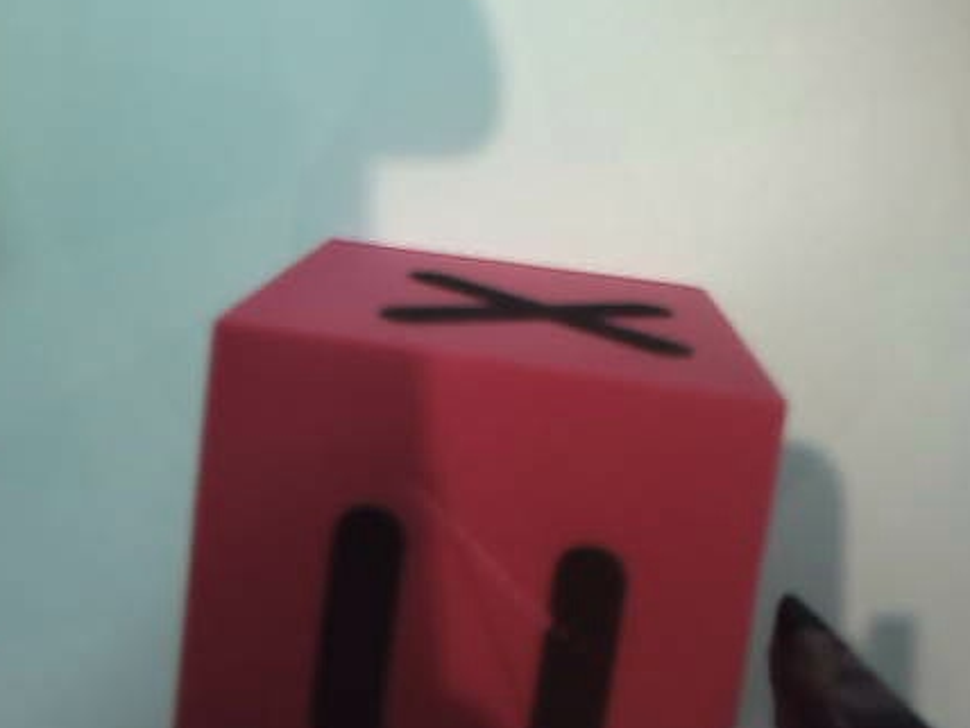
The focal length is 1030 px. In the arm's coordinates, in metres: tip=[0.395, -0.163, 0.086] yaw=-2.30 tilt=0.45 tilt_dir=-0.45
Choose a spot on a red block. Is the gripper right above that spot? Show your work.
Red block: pixel (474, 511)
Spot straight below the gripper: (360, 633)
Error right in the picture: about 0.011 m
Error up in the picture: about 0.014 m
Picture right, in the arm's axes = (cos(yaw), sin(yaw)) = (cos(-2.30), sin(-2.30)) = (-0.666, -0.746)
Picture up, in the arm's axes = (-sin(yaw), cos(yaw)) = (0.746, -0.666)
Move = error right * picture right + error up * picture up = 0.011 * (-0.666, -0.746) + 0.014 * (0.746, -0.666) = (0.003, -0.018) m
Goal = tip + move = (0.395, -0.163) + (0.003, -0.018) = (0.398, -0.181) m
Length of the move = sqrt(0.003^2 + (-0.018)^2) = 0.018 m
Lined up (within 0.02 m)? 0.018 < 0.02, so yes
